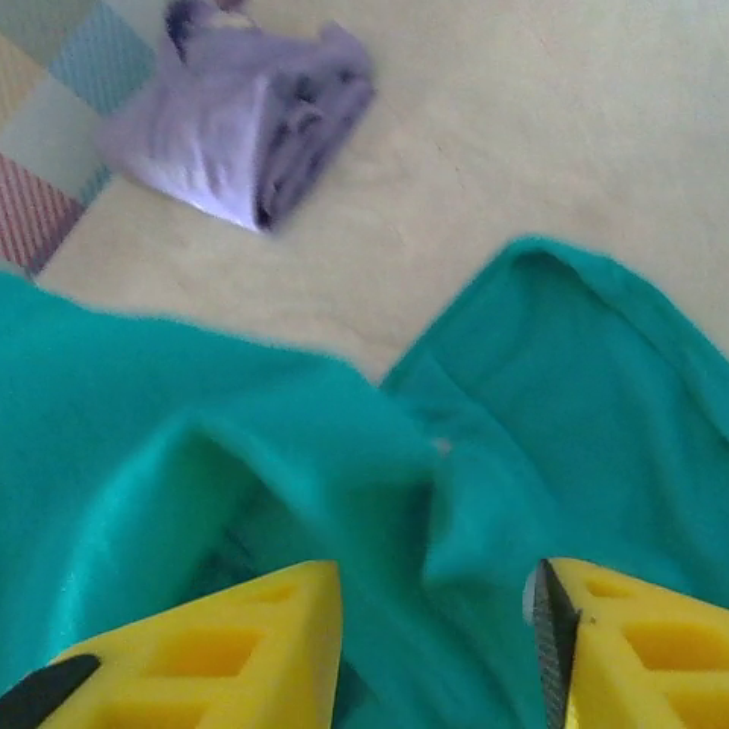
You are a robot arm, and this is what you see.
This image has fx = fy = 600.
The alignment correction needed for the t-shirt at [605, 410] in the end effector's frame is 8.5 cm right and 8.0 cm down.
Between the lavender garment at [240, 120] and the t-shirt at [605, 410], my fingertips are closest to the t-shirt.
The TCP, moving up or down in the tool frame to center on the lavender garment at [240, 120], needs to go 4.2 cm up.
